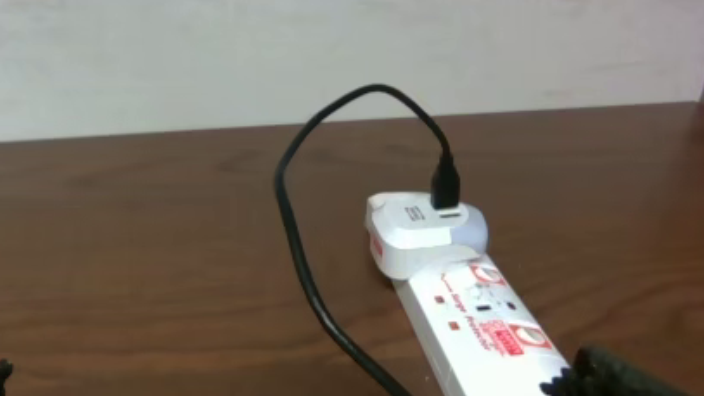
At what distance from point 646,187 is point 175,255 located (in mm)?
407

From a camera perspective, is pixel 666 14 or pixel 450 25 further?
pixel 666 14

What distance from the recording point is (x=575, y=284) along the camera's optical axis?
1.319 feet

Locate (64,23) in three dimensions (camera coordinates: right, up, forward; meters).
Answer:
(-0.282, 0.173, 0.518)

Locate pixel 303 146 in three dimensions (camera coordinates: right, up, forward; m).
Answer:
(-0.052, 0.053, 0.580)

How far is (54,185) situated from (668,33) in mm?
675

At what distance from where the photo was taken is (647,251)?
44.1 cm

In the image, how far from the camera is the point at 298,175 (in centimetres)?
52.1

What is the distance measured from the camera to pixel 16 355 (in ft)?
1.014

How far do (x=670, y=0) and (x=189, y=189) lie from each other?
55.5 centimetres

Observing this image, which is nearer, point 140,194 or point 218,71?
point 140,194

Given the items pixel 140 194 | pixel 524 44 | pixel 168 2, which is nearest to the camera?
pixel 140 194

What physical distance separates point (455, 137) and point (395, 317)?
296mm

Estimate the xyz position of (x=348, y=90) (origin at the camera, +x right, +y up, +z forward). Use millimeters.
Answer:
(-6, 118, 626)

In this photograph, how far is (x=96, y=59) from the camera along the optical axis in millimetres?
542

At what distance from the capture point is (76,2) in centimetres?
51.2

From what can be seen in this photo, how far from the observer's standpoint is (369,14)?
58.9 cm

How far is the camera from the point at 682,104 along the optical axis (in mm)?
711

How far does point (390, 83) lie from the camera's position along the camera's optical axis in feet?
2.076

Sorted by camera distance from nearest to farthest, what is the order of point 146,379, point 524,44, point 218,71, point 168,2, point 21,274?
point 146,379
point 21,274
point 168,2
point 218,71
point 524,44

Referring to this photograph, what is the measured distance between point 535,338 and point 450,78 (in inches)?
15.36

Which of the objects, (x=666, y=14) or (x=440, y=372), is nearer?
(x=440, y=372)

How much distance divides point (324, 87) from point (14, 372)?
421mm
